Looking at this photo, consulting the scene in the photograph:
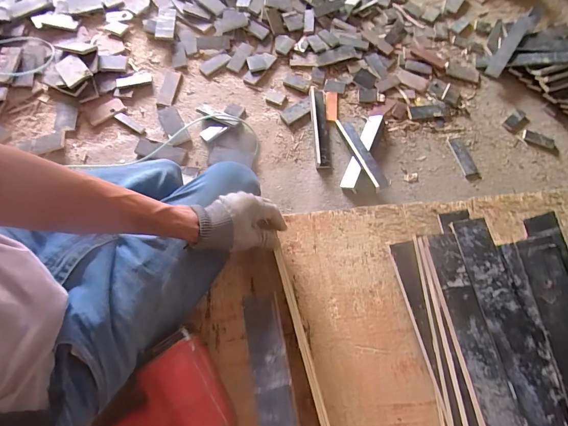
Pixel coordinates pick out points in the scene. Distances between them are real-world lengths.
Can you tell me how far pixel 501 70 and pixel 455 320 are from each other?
5.641ft

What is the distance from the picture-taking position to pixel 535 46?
1.68m

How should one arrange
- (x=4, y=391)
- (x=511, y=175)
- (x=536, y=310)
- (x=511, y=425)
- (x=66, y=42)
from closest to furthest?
1. (x=4, y=391)
2. (x=511, y=425)
3. (x=536, y=310)
4. (x=511, y=175)
5. (x=66, y=42)

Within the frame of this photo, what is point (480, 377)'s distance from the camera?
44.0cm

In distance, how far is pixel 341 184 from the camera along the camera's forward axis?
139.3 centimetres

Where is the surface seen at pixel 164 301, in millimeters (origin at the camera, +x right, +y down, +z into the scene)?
(-169, 126, 474)

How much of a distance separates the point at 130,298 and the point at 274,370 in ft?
0.70

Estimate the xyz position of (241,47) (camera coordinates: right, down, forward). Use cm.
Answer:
(-20.8, -81.6, 164.9)

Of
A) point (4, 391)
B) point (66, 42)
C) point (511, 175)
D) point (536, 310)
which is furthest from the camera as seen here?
point (66, 42)

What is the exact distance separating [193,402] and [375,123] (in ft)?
4.49

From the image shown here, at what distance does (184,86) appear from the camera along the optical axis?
5.286 feet

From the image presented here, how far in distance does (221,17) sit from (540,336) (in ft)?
5.95

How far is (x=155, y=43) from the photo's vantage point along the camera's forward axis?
5.379 ft

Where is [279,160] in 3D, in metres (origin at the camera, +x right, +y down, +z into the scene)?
(-0.021, -0.224, 1.429)

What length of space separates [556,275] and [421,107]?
1.26 meters

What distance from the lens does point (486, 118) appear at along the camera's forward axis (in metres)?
1.58

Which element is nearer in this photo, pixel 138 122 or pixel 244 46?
pixel 138 122

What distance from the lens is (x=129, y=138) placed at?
1.45 metres

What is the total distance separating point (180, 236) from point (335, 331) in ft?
0.94

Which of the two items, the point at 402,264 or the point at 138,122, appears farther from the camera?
the point at 138,122

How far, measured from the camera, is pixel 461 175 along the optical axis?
56.98 inches

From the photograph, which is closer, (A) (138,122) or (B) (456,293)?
(B) (456,293)

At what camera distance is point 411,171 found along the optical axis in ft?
4.73
